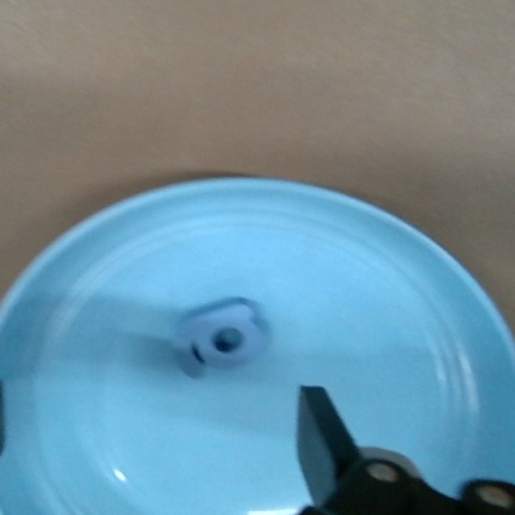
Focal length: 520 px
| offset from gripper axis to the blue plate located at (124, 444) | 1.4 cm to the left and 3.4 cm down |
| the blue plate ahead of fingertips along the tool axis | 4.1 cm |
